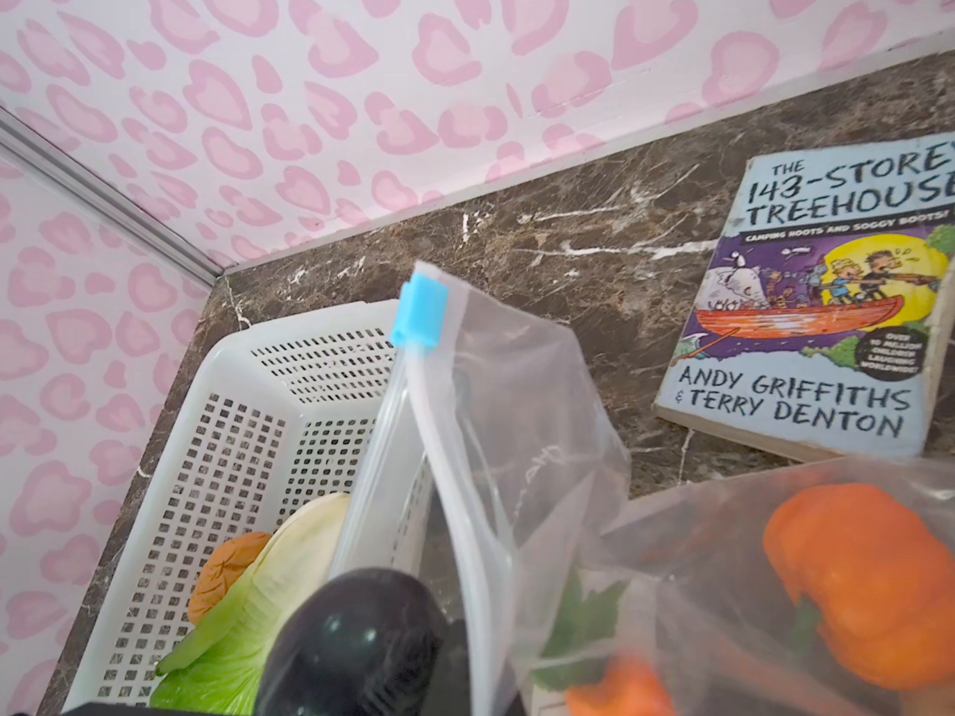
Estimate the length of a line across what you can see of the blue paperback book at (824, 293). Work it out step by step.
Real size ≈ 20.0 cm
Opposite edges: (781, 454), (864, 145)
Size in the image = √((864 - 781)² + (454 - 145)²) = 320 px
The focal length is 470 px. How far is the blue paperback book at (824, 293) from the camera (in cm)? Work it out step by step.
Depth = focal length · real size / size in the image = 470 · 20.0 / 320 = 29.4 cm
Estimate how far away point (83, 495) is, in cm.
64.7
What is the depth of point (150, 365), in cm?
72.8
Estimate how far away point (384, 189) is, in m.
0.59
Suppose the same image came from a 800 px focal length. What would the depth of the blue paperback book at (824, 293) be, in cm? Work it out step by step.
Depth = focal length · real size / size in the image = 800 · 20.0 / 320 = 50.0 cm
